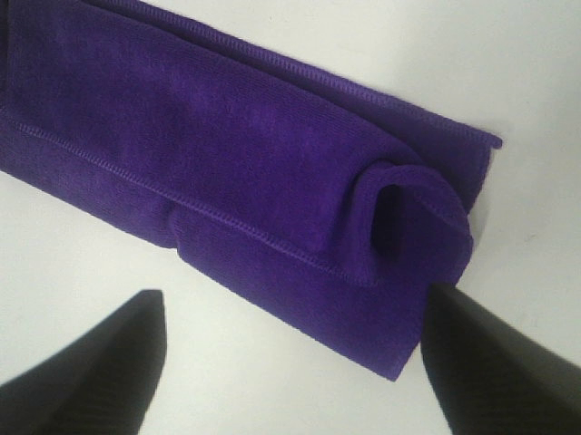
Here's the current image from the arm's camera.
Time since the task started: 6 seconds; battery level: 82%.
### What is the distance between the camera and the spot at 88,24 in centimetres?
Close to 26.7 cm.

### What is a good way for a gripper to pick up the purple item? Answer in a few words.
Pinch a raised fold

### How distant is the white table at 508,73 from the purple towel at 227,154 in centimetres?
I get 15.2 cm.

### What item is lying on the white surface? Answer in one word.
Towel

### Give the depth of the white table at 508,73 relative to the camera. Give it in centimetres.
About 23.1 cm.

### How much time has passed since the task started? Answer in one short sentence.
6 seconds have passed since the task started.

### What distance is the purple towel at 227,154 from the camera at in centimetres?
Roughly 25.4 cm.

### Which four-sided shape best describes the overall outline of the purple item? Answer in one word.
Rectangle

